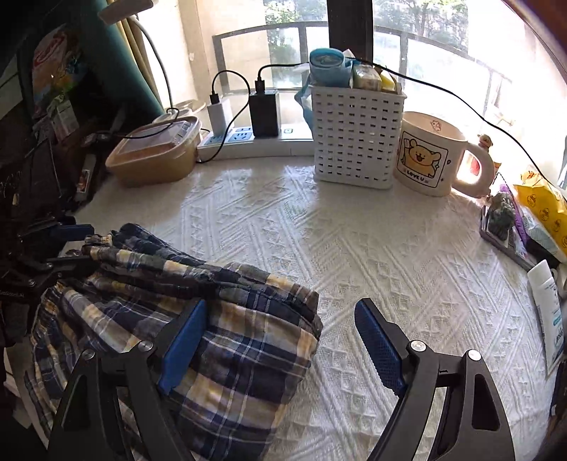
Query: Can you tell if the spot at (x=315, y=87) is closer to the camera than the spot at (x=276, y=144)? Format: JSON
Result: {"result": true}
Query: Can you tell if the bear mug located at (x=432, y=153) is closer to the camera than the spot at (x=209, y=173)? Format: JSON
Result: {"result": true}
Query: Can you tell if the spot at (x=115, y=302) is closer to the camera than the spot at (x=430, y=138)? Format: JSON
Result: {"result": true}
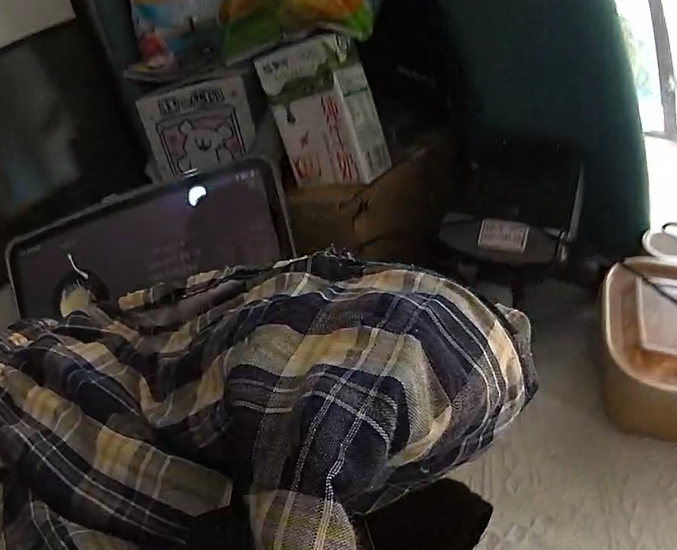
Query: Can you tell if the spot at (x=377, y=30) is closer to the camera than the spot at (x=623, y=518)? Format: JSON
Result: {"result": false}
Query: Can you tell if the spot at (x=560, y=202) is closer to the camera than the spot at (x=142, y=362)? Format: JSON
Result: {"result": false}
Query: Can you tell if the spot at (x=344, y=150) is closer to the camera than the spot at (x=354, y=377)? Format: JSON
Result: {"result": false}
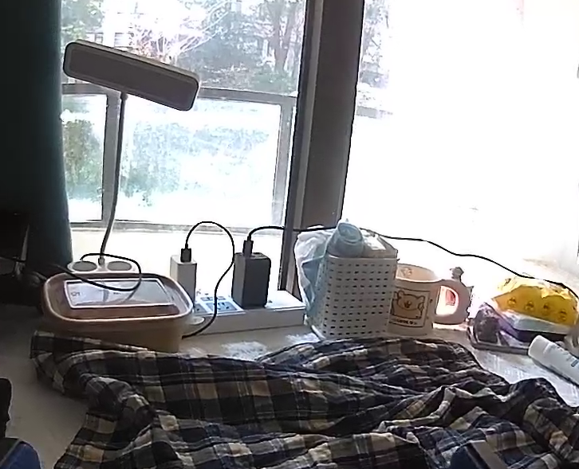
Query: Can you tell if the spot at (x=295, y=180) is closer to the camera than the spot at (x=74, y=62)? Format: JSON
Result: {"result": false}
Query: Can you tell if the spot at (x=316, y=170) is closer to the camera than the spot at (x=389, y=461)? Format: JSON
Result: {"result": false}
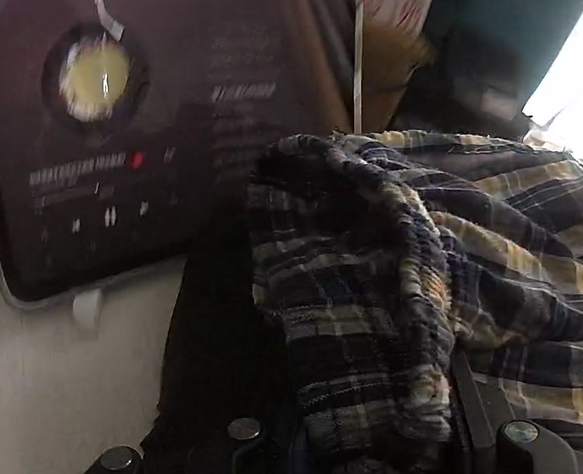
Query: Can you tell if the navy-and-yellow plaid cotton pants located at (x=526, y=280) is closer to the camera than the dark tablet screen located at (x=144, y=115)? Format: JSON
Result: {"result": true}
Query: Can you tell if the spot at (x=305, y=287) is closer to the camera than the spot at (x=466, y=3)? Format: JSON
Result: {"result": true}
